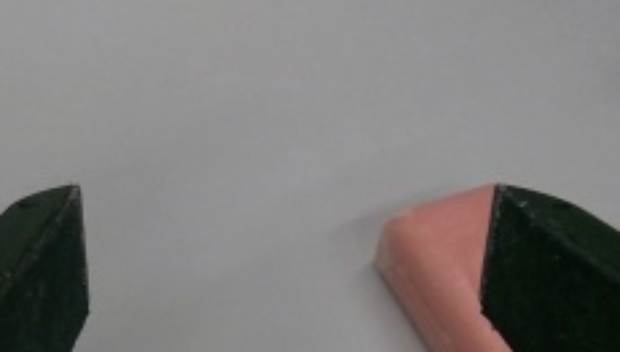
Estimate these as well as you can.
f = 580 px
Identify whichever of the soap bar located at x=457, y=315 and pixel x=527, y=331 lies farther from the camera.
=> the soap bar located at x=457, y=315
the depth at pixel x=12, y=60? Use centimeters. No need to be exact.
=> approximately 26cm
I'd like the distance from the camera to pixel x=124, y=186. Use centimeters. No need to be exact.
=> approximately 22cm
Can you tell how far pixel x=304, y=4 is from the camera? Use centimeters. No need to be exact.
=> approximately 33cm
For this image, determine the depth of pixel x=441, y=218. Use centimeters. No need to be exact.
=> approximately 21cm
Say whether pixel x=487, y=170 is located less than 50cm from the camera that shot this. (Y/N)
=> Y
